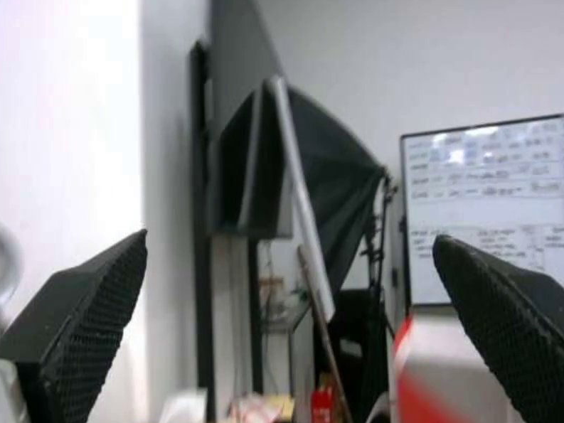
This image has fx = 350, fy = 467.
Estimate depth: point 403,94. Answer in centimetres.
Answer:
242.7
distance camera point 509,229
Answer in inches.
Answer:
84.7
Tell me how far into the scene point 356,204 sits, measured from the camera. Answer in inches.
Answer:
50.8
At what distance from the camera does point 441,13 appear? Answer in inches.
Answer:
94.4
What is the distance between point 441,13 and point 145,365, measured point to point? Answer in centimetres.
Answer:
246.4
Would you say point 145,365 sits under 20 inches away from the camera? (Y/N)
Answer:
N
